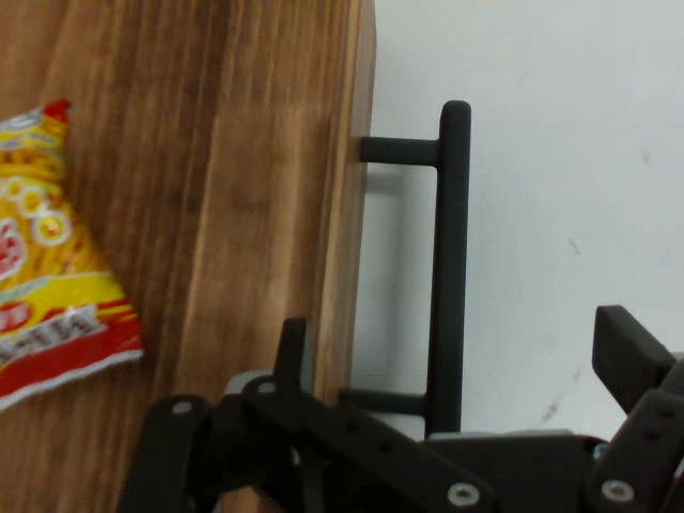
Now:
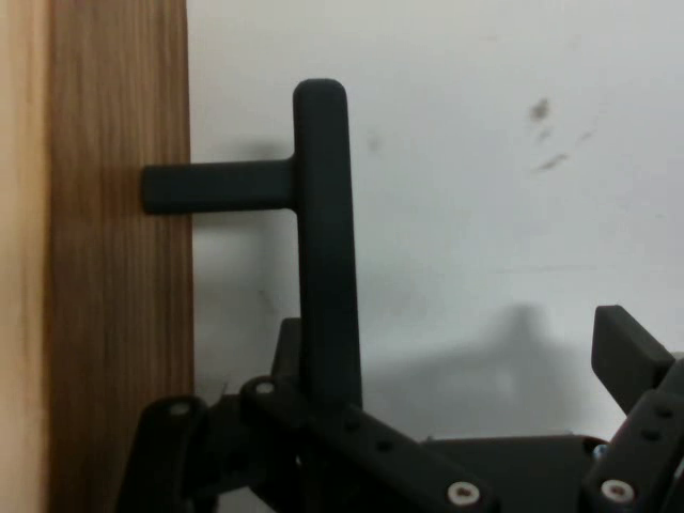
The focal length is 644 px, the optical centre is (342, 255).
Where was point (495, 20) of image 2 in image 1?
out of view
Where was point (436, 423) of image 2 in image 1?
out of view
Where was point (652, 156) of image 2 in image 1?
out of view
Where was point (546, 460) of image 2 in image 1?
on the gripper
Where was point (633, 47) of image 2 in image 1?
out of view
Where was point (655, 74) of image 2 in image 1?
out of view
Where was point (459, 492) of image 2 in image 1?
on the gripper
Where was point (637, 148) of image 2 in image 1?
out of view
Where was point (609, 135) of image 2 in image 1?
out of view
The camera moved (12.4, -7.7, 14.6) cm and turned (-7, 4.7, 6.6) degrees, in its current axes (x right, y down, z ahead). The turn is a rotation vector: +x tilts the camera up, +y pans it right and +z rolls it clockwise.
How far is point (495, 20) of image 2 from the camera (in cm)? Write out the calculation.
Same point in image 1: out of view, so can't triangulate
Depth ~ 23.4 cm
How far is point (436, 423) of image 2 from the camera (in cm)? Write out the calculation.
Same point in image 1: out of view, so can't triangulate
Depth ~ 21.6 cm
